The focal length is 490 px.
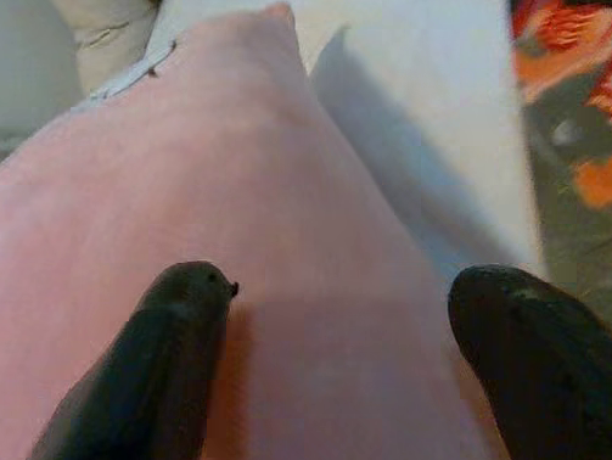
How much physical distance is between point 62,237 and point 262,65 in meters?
0.11

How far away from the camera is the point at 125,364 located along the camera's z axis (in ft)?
0.21

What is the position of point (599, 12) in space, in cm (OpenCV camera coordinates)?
(10.0, -7.4, 17.0)

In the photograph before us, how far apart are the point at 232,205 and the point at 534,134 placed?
0.366ft

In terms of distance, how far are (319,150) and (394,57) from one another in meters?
0.13

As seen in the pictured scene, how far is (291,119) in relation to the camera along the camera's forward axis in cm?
18.6

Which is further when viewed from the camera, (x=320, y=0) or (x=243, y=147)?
(x=320, y=0)

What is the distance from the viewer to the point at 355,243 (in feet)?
0.49

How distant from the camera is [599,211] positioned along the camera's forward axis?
0.496 feet

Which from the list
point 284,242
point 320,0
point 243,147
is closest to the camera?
point 284,242

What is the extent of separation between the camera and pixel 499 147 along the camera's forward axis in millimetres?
196

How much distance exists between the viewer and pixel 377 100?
0.28 meters

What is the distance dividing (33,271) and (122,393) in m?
0.12

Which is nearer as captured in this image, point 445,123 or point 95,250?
point 95,250

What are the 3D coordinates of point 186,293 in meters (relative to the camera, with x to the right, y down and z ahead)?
(-0.021, 0.011, 0.085)

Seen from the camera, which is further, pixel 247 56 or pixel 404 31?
pixel 404 31

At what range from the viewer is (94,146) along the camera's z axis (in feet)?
0.67

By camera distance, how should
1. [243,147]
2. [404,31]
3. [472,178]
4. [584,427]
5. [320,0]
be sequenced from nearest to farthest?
[584,427], [243,147], [472,178], [404,31], [320,0]

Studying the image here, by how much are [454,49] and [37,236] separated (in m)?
0.20

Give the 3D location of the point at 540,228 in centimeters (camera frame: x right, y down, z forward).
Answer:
(7.8, -0.1, 16.4)

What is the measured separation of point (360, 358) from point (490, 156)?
0.12 metres

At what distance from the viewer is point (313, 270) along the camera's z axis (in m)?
0.13

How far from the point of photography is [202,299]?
3.39 inches
